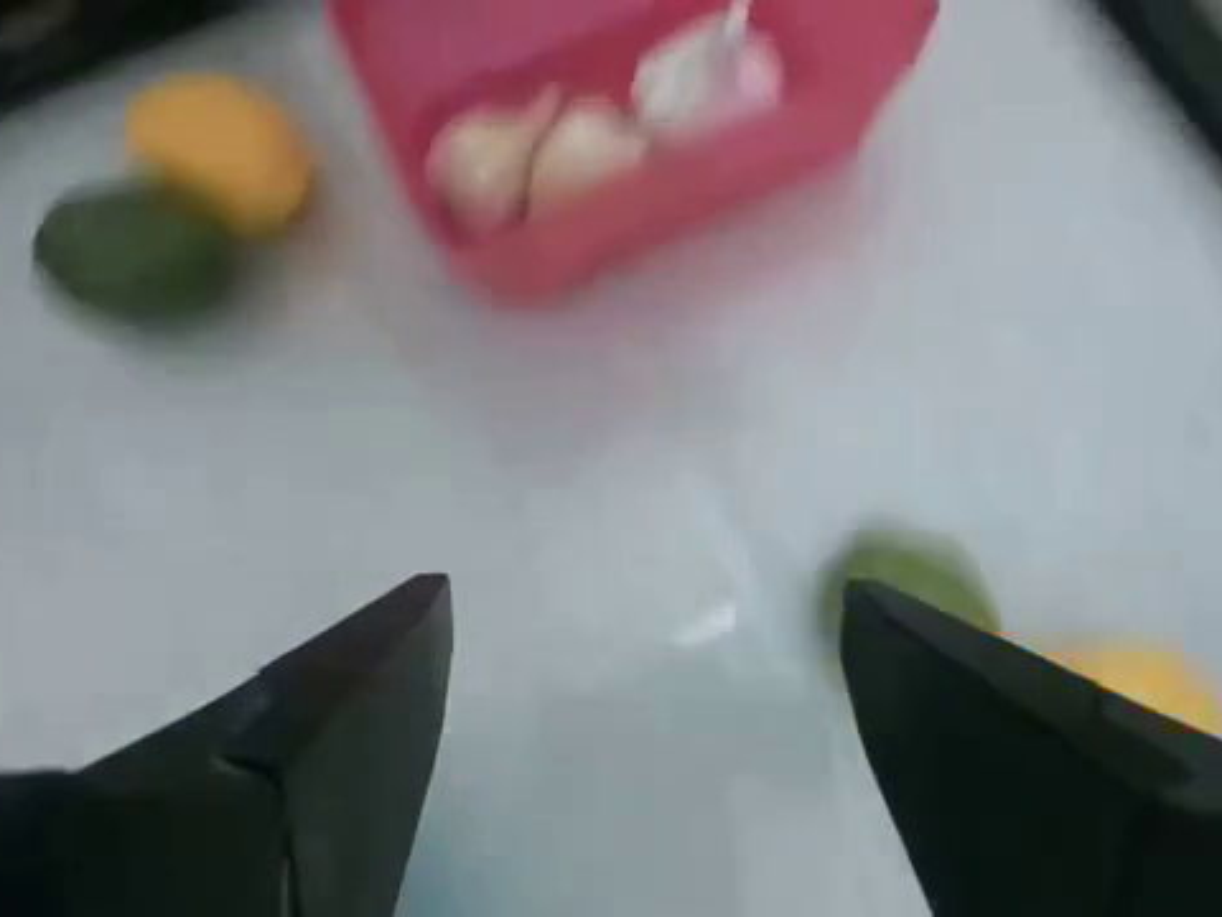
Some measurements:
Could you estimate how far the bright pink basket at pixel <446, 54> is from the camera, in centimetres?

32.5 centimetres.

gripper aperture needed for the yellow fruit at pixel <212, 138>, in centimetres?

4.5 centimetres.

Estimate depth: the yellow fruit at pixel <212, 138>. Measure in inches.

11.7 inches.

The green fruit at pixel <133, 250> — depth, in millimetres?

299 millimetres.

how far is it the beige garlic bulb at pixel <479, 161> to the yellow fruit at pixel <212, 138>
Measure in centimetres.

10.7 centimetres.

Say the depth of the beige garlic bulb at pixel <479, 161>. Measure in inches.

10.5 inches.

